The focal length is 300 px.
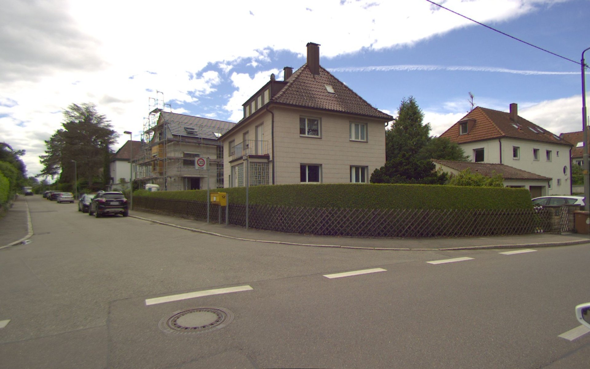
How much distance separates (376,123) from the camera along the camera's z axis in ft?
69.6

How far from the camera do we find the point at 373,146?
21.0 metres

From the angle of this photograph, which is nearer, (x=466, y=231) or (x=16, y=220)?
(x=466, y=231)

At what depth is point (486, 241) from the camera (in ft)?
30.7

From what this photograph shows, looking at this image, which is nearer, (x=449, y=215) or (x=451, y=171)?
(x=449, y=215)

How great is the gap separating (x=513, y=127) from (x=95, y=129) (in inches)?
2643

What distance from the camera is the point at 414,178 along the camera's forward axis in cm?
1764

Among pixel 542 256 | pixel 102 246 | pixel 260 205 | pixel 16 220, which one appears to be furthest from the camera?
pixel 16 220

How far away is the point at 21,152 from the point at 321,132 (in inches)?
2311

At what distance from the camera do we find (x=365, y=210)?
10654mm

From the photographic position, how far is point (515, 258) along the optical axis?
7.43 meters

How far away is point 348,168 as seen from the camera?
2038 centimetres

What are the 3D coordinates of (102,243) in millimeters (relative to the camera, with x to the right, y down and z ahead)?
(-6100, 1699, 9493)

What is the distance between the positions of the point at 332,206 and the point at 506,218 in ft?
21.9

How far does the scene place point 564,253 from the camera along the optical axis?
27.0ft

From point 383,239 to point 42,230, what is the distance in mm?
14140

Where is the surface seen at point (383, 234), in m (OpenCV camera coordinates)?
(3.04, 1.62, 10.65)

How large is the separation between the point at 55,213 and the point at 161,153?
52.8ft

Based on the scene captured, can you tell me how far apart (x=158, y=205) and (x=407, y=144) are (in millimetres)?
22182

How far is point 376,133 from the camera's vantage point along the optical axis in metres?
21.2

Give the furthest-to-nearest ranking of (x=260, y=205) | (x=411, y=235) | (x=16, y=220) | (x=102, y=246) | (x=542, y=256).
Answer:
(x=16, y=220) → (x=260, y=205) → (x=411, y=235) → (x=102, y=246) → (x=542, y=256)

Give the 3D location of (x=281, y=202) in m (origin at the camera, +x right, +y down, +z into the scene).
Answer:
(-0.60, 0.60, 11.82)

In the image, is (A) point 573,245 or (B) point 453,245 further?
(A) point 573,245
